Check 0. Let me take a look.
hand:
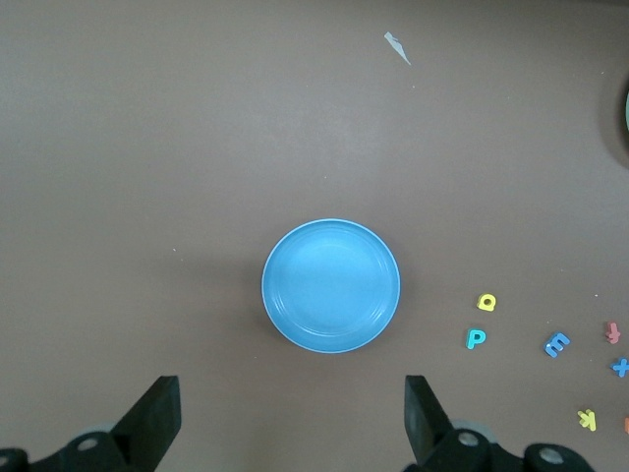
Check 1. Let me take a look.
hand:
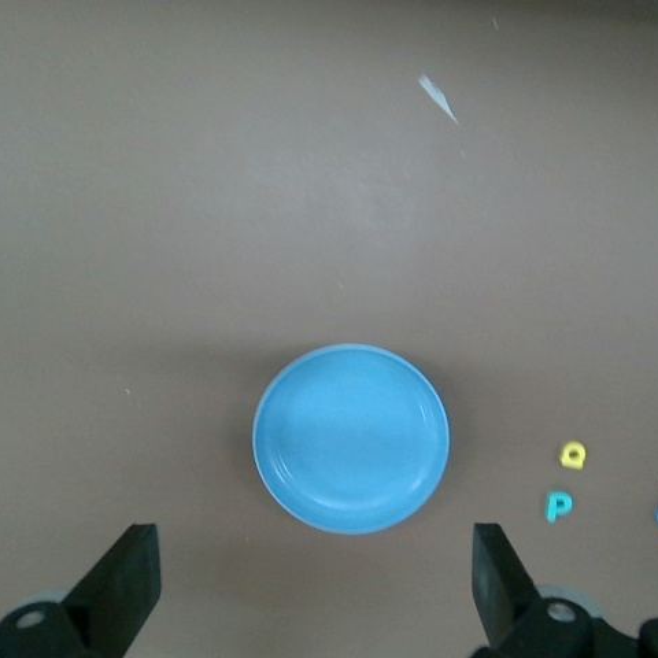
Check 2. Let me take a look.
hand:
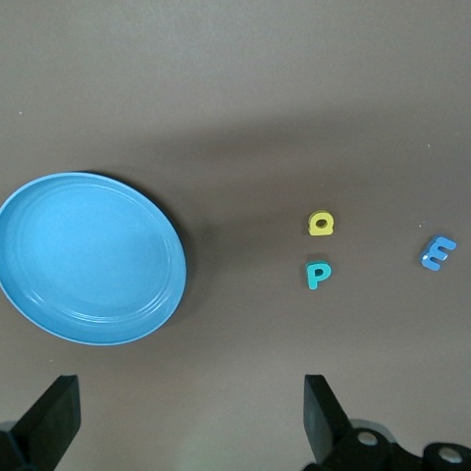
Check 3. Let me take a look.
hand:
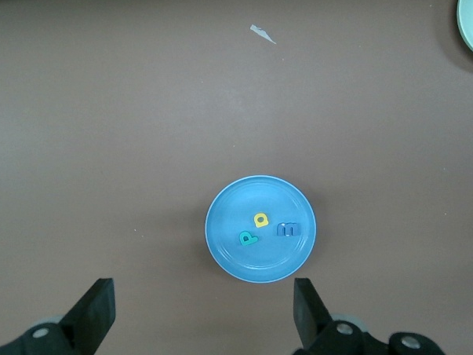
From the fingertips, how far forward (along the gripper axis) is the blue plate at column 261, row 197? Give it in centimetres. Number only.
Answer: 39.2
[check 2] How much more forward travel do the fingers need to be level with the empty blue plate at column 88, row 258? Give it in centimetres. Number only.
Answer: 24.0
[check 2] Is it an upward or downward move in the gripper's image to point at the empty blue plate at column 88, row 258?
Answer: up
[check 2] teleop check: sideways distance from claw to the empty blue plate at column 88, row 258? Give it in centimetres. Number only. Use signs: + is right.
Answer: -12.6
